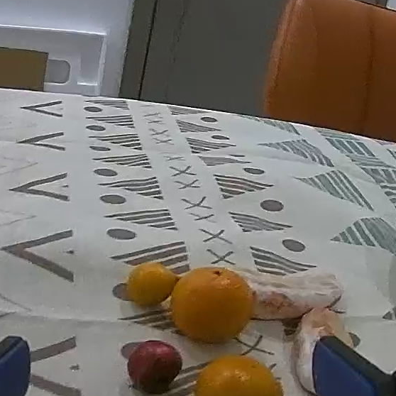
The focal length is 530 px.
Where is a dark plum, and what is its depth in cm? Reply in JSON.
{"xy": [153, 365], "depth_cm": 23.2}
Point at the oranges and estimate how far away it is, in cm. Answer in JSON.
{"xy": [238, 395], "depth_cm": 21.1}
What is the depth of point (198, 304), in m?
0.265
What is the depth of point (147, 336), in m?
0.271
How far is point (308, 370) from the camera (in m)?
0.258
